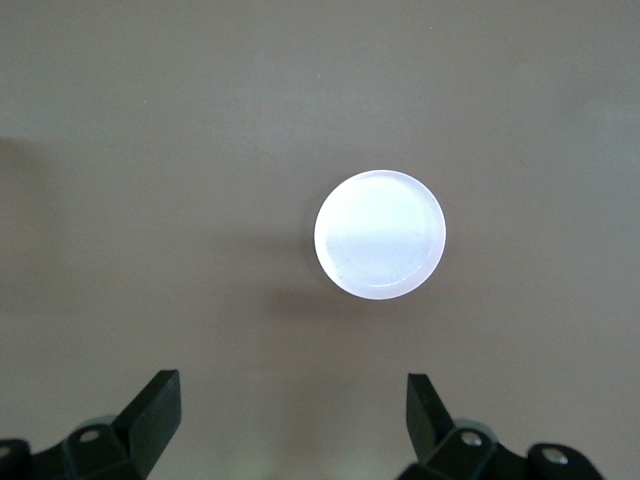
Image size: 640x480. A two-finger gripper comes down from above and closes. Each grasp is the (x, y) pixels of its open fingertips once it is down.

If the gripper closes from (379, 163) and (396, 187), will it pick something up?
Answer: No

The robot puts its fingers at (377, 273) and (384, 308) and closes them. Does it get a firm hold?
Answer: Yes

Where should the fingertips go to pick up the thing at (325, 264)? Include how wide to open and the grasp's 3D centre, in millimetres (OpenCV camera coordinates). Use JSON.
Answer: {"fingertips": [[415, 203], [434, 186]], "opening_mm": 35, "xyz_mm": [146, -67, 551]}

